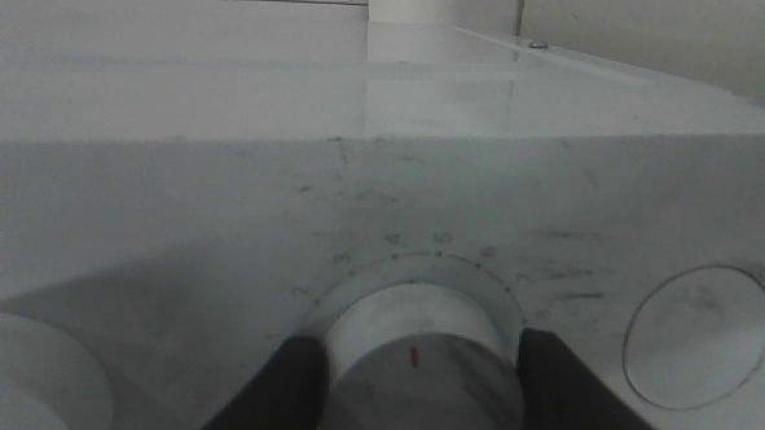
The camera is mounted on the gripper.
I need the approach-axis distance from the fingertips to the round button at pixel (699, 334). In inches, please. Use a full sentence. In the pointing direction, the distance still to close between the jaws and the round button at pixel (699, 334) is 0.8 in.
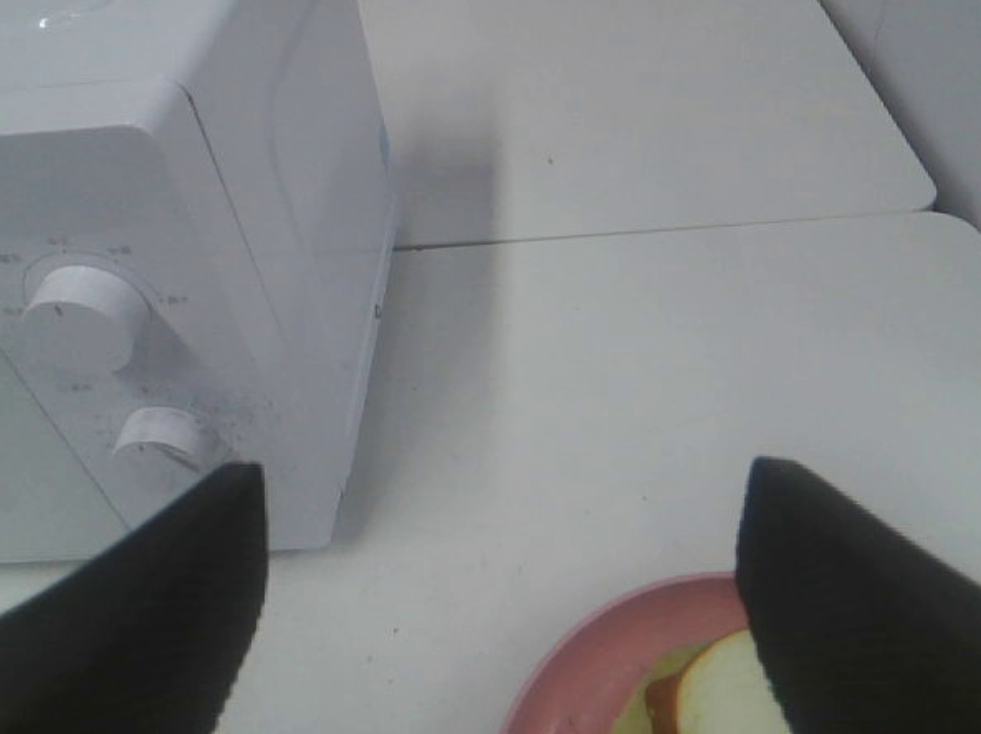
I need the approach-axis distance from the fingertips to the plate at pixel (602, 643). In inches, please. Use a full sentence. In the pointing direction, the distance still to close between the jaws and the plate at pixel (602, 643) is 7.1 in.
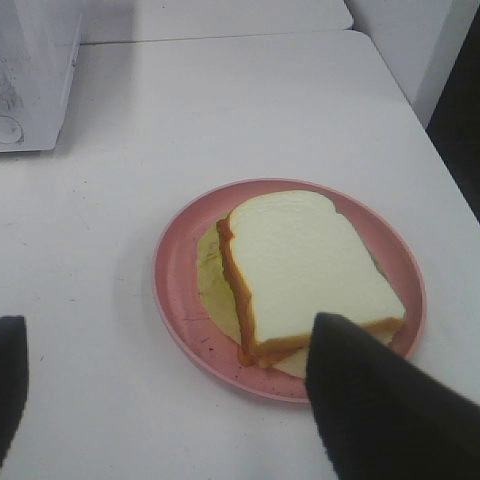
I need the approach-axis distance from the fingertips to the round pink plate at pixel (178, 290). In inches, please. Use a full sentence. In the pointing direction, the distance still to close between the jaws and the round pink plate at pixel (178, 290) is 10.5 in.
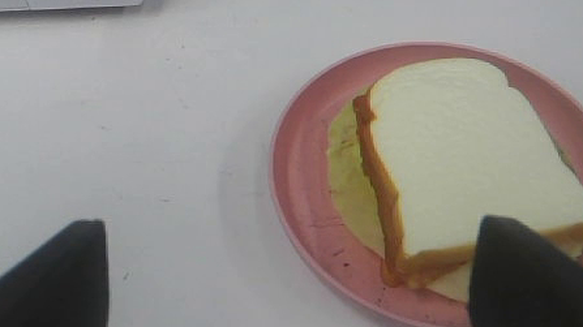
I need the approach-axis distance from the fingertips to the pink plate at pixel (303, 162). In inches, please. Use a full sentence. In the pointing direction, the distance still to close between the jaws and the pink plate at pixel (303, 162) is 11.1 in.
